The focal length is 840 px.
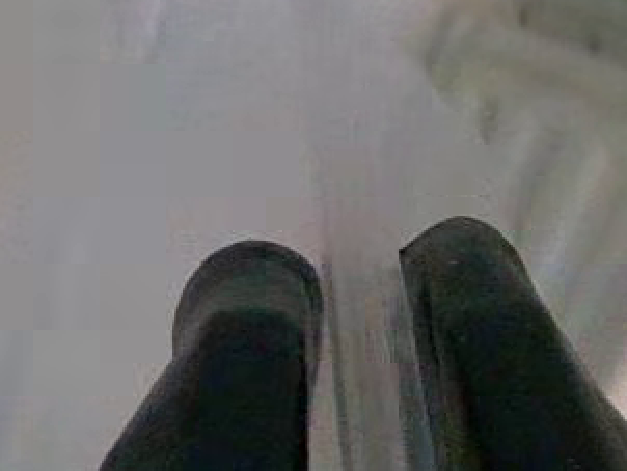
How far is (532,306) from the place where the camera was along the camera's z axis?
0.08 metres

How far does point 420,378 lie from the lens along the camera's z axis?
0.271 ft

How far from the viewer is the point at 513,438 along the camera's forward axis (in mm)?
67

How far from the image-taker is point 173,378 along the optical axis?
7.3cm

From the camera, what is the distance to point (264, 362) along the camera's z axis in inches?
2.92

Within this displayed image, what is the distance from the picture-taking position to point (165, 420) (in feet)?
0.22

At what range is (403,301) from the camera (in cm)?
9.3

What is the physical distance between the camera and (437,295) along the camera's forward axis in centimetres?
8.6

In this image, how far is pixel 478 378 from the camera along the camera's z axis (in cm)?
7.3
